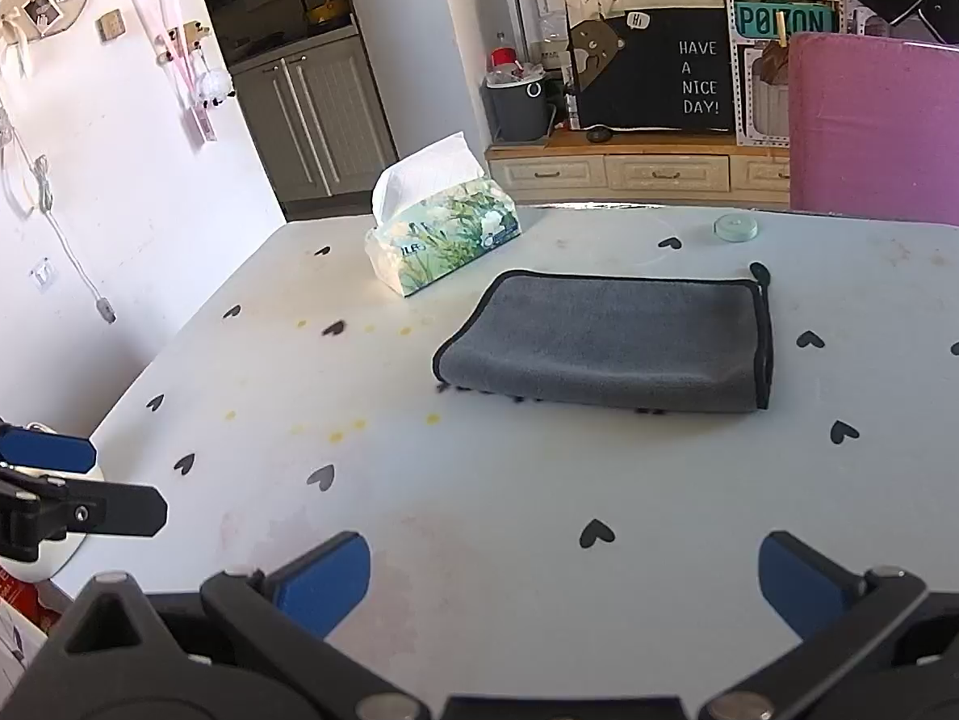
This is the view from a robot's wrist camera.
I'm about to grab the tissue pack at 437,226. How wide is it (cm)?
17.5
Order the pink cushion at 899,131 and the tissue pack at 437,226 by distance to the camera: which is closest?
tissue pack
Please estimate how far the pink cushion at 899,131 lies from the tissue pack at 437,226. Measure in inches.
63.1
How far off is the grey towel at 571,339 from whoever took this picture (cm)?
56.1
